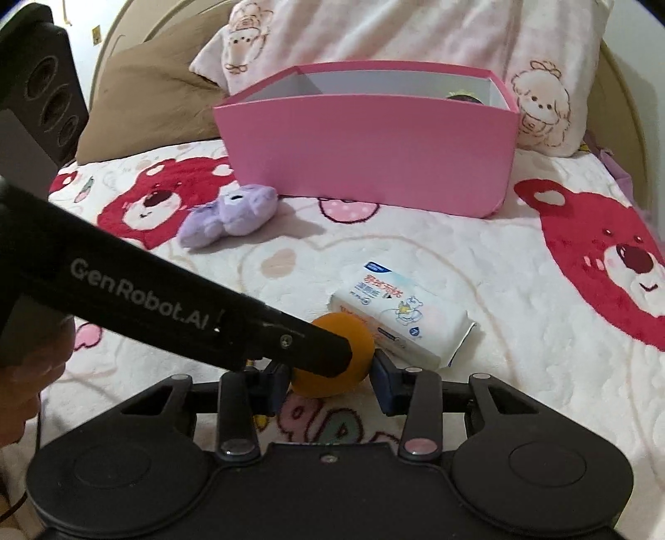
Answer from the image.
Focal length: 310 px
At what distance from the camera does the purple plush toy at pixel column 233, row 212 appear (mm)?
263 millimeters.
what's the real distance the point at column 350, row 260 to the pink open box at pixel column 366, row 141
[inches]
4.2 inches.
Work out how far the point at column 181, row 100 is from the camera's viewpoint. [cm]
47.4 centimeters.
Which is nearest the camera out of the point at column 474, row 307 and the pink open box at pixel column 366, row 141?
The point at column 474, row 307.
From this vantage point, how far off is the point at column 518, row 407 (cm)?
7.4 centimeters.
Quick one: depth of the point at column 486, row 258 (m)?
0.227 meters.
